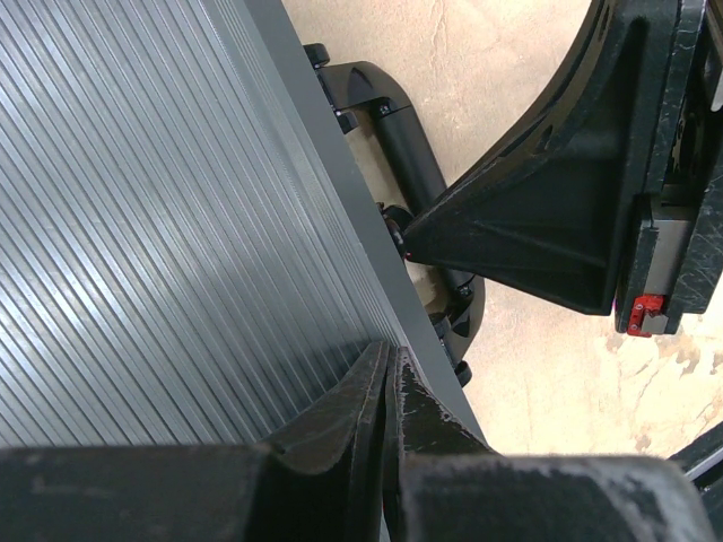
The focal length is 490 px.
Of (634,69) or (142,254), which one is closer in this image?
(634,69)

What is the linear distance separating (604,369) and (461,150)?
0.167 metres

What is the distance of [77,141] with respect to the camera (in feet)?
0.409

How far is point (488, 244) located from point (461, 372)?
0.076 metres

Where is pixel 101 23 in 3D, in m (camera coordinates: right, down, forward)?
(-0.061, -0.059, 0.122)

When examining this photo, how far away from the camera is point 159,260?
13.2 centimetres

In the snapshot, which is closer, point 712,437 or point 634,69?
point 634,69

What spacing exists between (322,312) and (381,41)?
0.511 ft

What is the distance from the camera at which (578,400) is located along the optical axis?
29.2 cm

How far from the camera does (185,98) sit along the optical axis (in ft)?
0.422

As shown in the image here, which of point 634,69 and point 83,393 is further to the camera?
point 83,393

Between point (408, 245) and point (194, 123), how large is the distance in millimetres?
85

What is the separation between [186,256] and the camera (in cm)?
13.3

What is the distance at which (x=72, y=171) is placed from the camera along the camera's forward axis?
125 millimetres

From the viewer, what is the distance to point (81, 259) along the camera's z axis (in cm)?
12.8

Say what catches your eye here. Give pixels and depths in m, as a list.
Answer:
- lid (99,203): 0.127 m

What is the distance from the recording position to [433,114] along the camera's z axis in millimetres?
247

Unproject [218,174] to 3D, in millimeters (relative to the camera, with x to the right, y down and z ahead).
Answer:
(-37, -25, 133)
